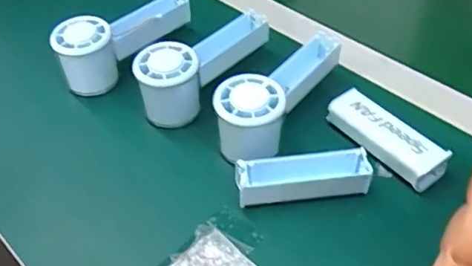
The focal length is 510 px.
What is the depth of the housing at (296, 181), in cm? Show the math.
Opposite edges: (236, 184), (373, 169)
True size ≈ 10.9 cm
Size in pixels = √((373 − 236)² + (184 − 169)²) = 138 px
Distance = focal length × true size ÷ size in pixels = 510 × 10.9 ÷ 138 = 40.3 cm
